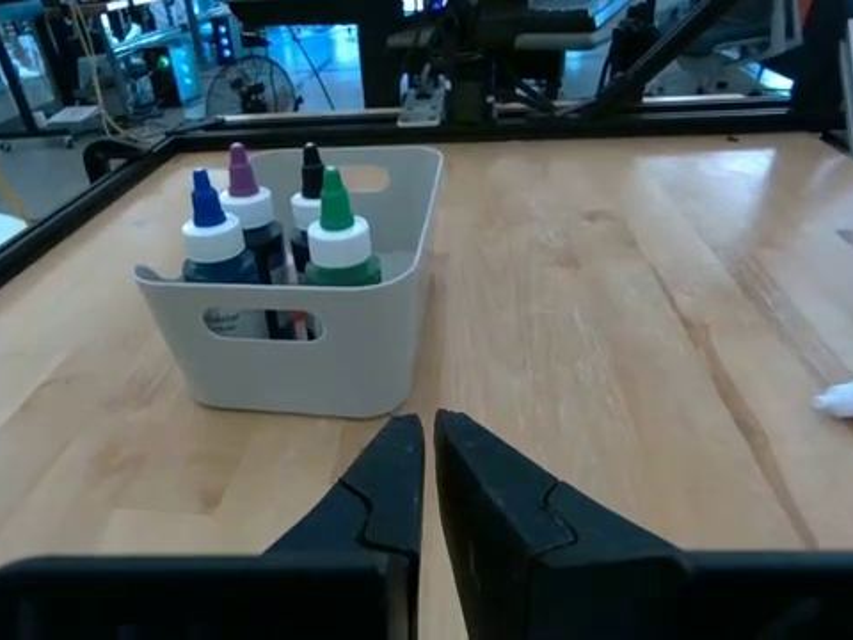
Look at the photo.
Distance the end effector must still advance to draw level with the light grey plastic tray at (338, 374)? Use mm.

153 millimetres

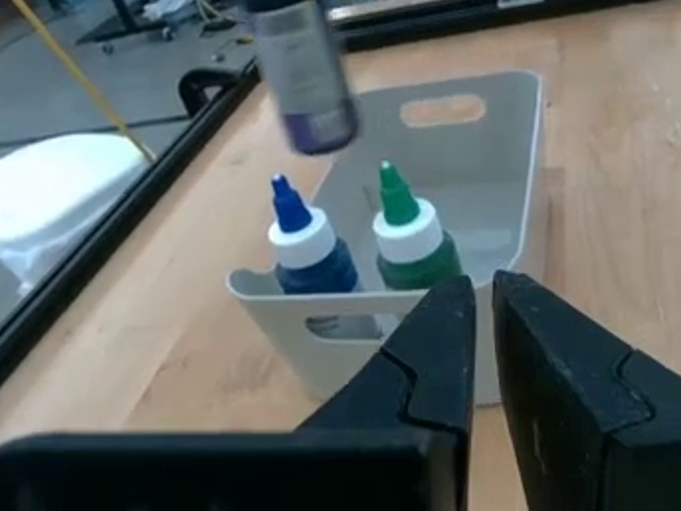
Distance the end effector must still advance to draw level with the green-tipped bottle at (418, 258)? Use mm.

141 millimetres

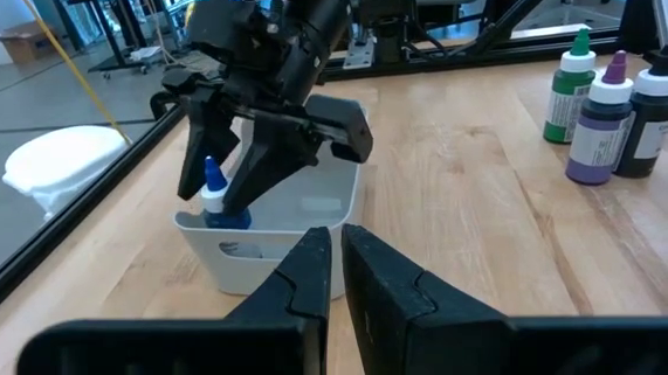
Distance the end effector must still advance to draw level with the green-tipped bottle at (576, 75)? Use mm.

288 millimetres

